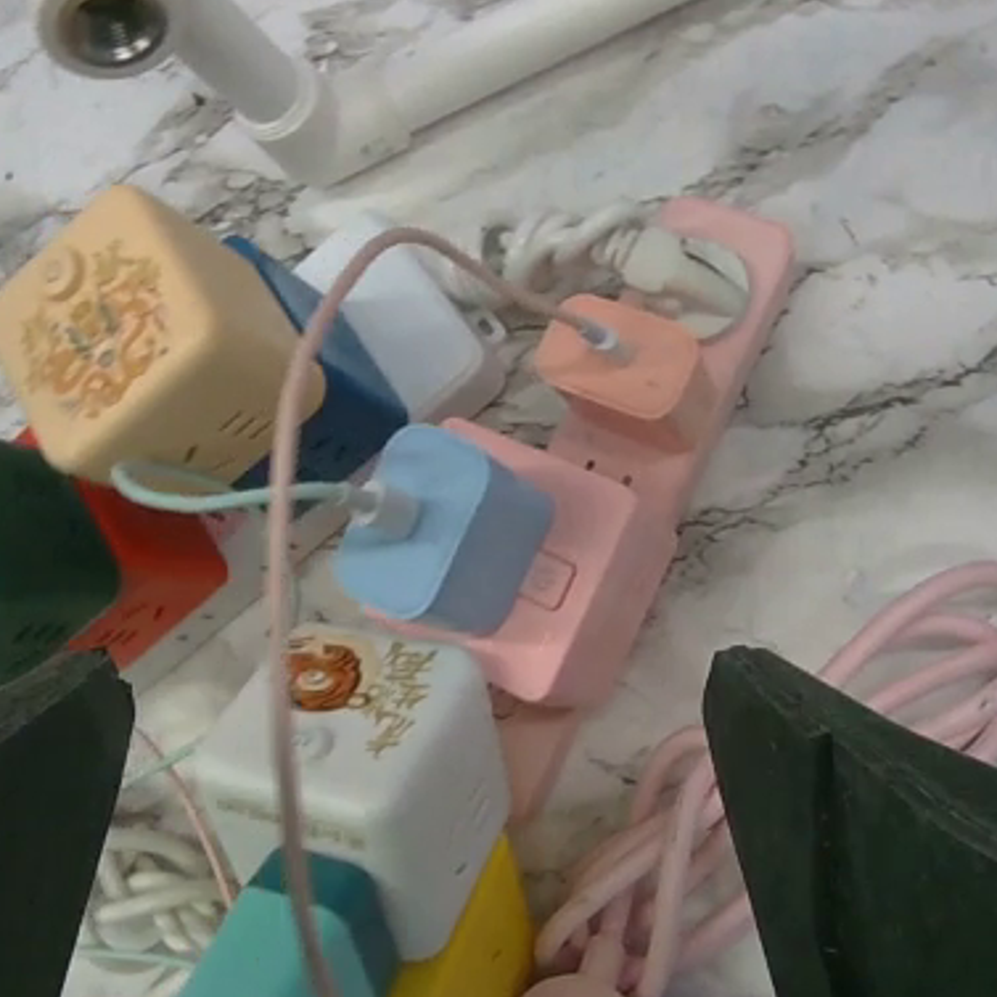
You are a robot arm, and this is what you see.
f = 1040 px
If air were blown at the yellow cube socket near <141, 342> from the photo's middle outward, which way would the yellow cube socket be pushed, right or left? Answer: left
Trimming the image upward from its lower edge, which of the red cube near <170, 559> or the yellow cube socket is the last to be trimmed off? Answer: the yellow cube socket
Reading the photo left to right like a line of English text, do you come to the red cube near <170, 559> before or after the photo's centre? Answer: before
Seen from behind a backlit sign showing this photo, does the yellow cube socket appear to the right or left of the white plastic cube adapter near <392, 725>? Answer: right
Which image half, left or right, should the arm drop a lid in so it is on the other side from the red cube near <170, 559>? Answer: right
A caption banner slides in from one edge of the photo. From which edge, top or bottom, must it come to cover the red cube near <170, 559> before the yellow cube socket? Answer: bottom
